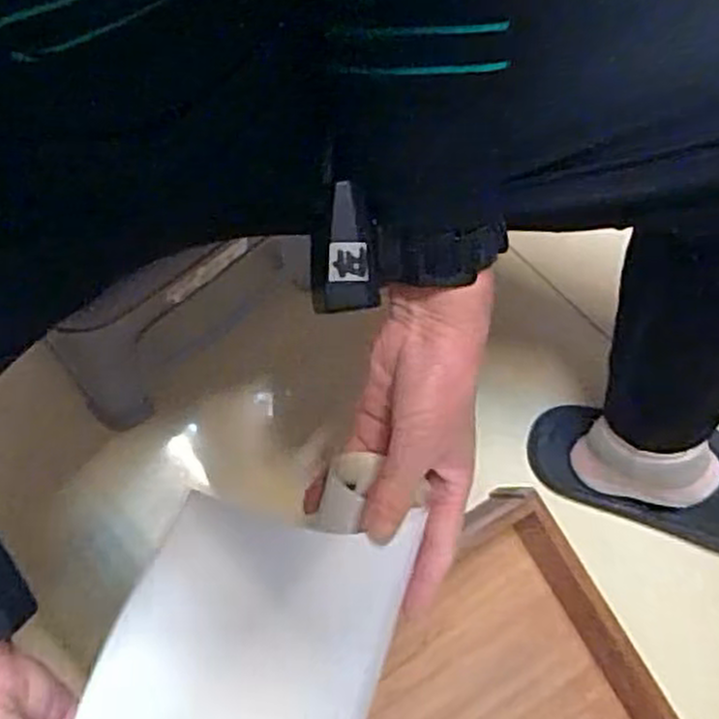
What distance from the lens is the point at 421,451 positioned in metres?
0.410

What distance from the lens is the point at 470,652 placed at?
2.498 ft

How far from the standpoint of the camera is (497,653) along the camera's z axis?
76.6cm

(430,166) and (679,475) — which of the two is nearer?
(430,166)

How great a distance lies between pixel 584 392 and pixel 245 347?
0.356m

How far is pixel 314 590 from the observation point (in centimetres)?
39.5

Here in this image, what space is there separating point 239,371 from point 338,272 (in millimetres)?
434

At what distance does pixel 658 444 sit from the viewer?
689 millimetres

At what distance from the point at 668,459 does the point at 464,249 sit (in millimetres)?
396

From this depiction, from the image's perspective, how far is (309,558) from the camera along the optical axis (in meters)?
0.386

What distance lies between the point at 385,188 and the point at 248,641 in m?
0.237

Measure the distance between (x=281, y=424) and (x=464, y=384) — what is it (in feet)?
1.405

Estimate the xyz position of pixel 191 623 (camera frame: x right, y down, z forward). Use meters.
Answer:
(-0.084, 0.125, 0.392)

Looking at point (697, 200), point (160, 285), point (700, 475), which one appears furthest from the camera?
point (700, 475)

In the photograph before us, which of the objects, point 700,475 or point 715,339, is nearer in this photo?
point 715,339

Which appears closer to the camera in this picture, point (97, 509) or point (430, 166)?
point (430, 166)

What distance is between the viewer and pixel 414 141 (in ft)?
1.303

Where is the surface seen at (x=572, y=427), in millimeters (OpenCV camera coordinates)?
(206, 60, 795)

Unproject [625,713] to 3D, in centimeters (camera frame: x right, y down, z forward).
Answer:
(23.1, 30.6, 76.1)

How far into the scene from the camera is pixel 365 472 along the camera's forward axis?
1.529 feet

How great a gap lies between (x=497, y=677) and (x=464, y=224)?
50.7 cm

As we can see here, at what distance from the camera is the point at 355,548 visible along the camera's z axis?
390 mm

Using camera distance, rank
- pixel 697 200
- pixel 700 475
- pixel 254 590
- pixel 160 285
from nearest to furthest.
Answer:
pixel 254 590 < pixel 697 200 < pixel 160 285 < pixel 700 475
